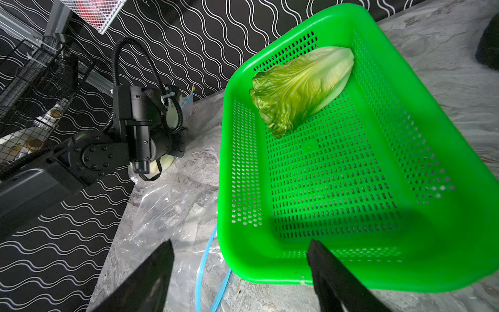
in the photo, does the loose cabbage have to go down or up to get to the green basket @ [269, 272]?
down
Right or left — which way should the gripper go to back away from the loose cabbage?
left
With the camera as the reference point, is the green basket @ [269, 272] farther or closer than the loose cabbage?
closer
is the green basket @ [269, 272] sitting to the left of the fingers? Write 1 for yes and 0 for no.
0
